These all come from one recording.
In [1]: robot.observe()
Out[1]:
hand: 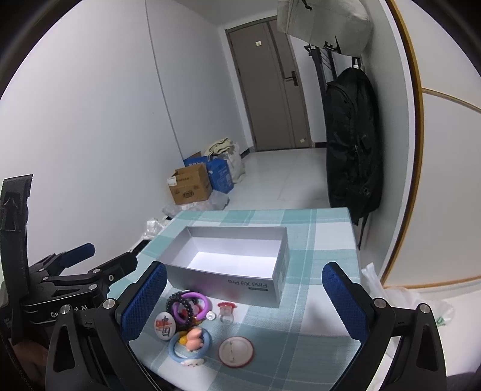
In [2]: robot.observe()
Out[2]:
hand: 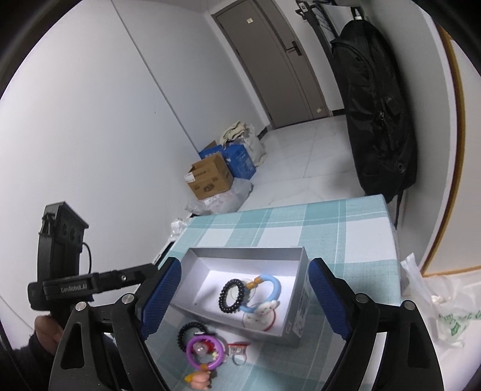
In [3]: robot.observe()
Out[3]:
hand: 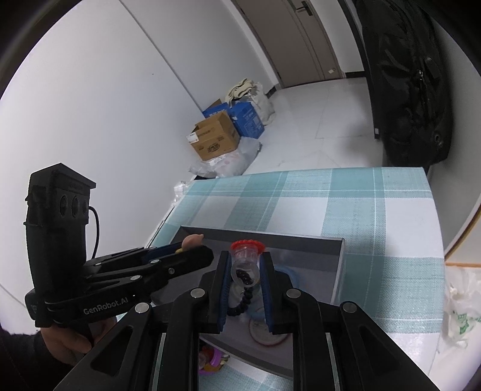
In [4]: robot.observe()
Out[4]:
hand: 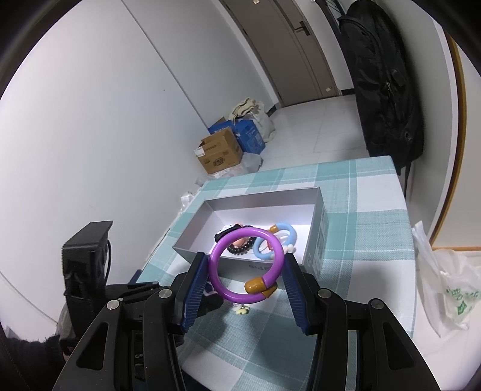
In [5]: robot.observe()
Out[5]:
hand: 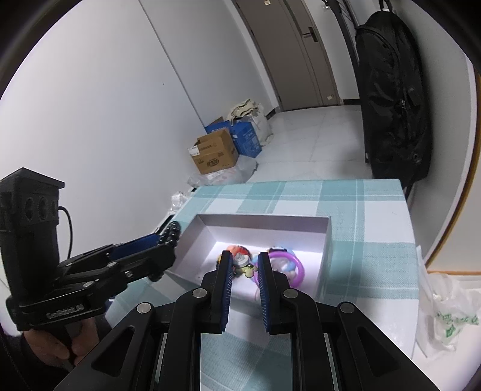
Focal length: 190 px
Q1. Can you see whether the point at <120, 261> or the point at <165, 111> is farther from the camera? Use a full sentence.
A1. Between the point at <120, 261> and the point at <165, 111>, the object deeper in the scene is the point at <165, 111>.

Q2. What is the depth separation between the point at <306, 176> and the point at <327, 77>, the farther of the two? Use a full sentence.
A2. The additional distance from the camera to the point at <327, 77>, beyond the point at <306, 176>, is 61 cm.

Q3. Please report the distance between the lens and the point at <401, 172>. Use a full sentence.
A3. The depth of the point at <401, 172> is 31 cm.

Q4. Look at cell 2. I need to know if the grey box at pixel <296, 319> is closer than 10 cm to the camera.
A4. no

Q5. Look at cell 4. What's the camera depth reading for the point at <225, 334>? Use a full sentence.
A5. The range from the camera to the point at <225, 334> is 18 cm.

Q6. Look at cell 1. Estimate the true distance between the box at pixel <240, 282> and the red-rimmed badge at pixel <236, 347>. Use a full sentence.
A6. Taking depth into account, the box at pixel <240, 282> and the red-rimmed badge at pixel <236, 347> are 8 cm apart.

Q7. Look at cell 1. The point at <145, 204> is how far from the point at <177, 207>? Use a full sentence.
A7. The real-world distance between the point at <177, 207> and the point at <145, 204> is approximately 24 cm.

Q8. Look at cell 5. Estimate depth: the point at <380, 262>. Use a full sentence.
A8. The depth at the point at <380, 262> is 16 cm.

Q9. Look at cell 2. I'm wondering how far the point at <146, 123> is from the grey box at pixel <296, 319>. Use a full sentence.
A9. The point at <146, 123> lies at a distance from the grey box at pixel <296, 319> of about 132 cm.

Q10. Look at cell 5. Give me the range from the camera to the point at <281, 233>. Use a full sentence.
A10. Looking through the camera, the point at <281, 233> is about 21 cm away.

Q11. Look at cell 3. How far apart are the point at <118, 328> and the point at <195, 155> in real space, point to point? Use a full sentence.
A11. In the real scene, the point at <118, 328> and the point at <195, 155> are separated by 128 cm, point to point.

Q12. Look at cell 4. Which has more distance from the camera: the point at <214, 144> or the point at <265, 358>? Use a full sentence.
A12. Measured from the camera, the farther of the point at <265, 358> and the point at <214, 144> is the point at <214, 144>.

